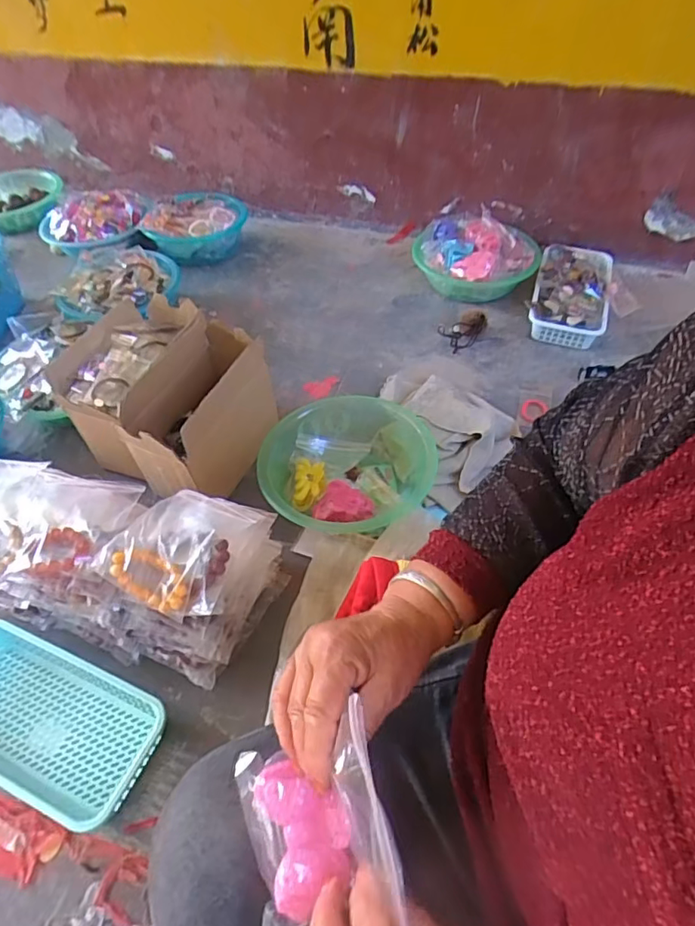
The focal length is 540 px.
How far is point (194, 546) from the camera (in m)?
0.583
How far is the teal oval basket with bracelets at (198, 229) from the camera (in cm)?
120.5
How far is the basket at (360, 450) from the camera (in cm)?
76.9
